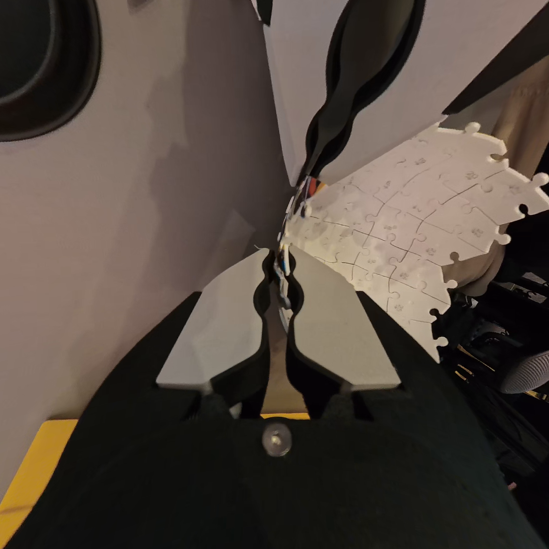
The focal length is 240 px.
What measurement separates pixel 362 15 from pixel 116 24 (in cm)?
11.5

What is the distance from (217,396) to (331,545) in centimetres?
3.4

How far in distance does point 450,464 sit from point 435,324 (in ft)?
5.55

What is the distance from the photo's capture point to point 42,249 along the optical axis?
0.387 feet

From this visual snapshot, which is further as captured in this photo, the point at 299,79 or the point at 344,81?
the point at 344,81

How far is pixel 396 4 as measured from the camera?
0.12 m

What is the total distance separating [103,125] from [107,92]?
13 millimetres

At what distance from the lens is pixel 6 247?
0.370ft

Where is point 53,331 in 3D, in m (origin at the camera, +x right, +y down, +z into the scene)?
(-0.122, 0.032, 0.137)

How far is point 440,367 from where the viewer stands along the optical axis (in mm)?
66

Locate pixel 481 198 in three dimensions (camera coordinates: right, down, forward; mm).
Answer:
(111, -41, 128)

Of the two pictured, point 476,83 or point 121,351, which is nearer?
point 476,83

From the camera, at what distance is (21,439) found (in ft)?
0.53

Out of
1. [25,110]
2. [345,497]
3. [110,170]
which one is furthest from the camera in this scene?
[110,170]

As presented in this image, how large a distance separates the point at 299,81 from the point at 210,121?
59 mm

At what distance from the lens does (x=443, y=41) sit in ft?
0.19

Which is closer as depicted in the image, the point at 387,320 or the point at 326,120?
the point at 387,320

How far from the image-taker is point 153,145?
0.378 ft

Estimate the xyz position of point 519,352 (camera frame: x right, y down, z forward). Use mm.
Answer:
(299, 94, 293)

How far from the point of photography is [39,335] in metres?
0.14

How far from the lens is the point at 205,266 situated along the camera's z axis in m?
0.15

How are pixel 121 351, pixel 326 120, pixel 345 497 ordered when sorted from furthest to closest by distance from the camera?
pixel 121 351 → pixel 326 120 → pixel 345 497

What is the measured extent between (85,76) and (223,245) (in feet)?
0.30
